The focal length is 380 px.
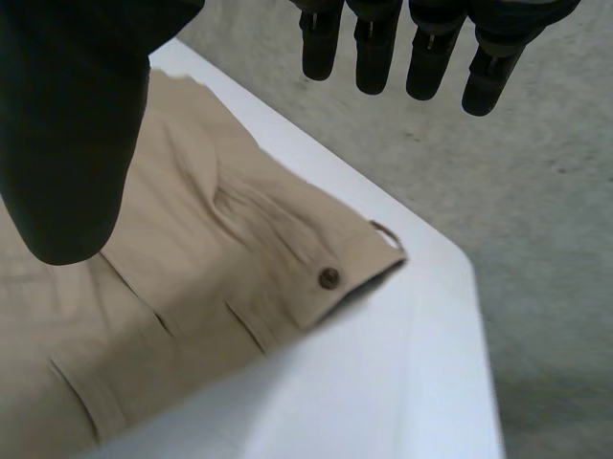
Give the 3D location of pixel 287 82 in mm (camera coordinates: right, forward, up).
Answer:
(-27, 671, 256)

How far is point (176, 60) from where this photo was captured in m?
0.637

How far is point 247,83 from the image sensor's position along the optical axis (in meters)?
0.694

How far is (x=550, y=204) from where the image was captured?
2.088 feet

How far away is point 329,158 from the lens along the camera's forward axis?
68.5 cm

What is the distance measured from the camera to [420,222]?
706mm

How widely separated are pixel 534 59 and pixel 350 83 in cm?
27.6

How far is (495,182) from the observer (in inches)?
25.46

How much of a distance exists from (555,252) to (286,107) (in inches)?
21.80

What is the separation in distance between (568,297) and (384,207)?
0.396 m

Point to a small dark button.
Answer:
(329, 277)

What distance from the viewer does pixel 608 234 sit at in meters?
0.632

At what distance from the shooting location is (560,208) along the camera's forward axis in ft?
2.087

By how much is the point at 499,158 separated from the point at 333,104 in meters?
0.294

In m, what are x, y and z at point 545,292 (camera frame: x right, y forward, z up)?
(0.465, 0.718, -0.127)
